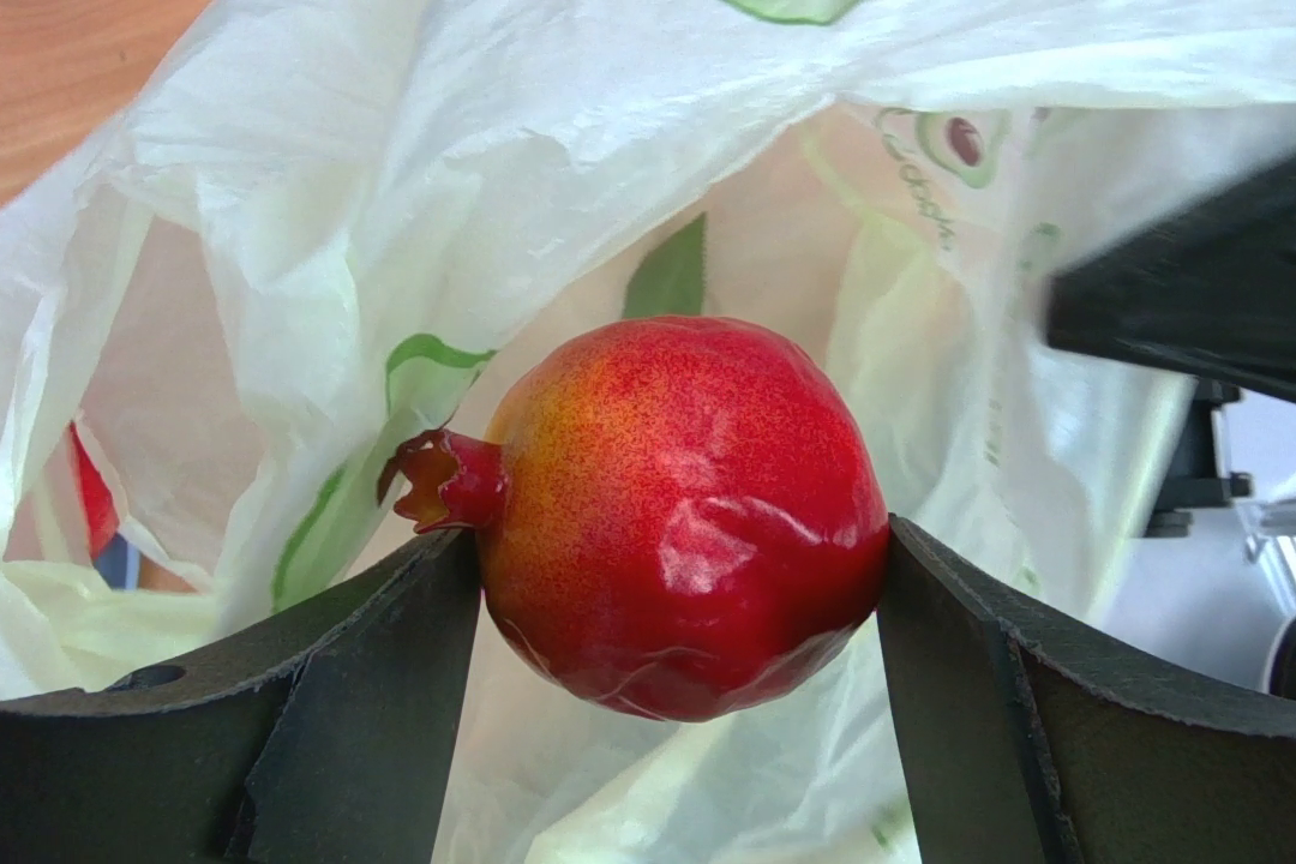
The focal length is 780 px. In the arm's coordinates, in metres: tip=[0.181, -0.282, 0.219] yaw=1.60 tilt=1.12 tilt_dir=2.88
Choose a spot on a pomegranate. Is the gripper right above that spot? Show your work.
Pomegranate: pixel (683, 513)
Spot straight below the gripper: (681, 538)
Error right in the image ≈ -0.022 m
Error up in the image ≈ 0.003 m
Image right, in the arm's axes = (cos(yaw), sin(yaw)) = (cos(1.60), sin(1.60)) = (-0.029, 1.000)
Image up, in the arm's axes = (-sin(yaw), cos(yaw)) = (-1.000, -0.029)
Move = error right × image right + error up × image up = -0.022 × (-0.029, 1.000) + 0.003 × (-1.000, -0.029) = (-0.002, -0.022) m
Goal = tip + move = (0.181, -0.282) + (-0.002, -0.022) = (0.179, -0.304) m
Distance to move = √((-0.002)² + (-0.022)²) = 0.022 m
Lined up (within 0.02 m)? 0.022 ≥ 0.02, so no
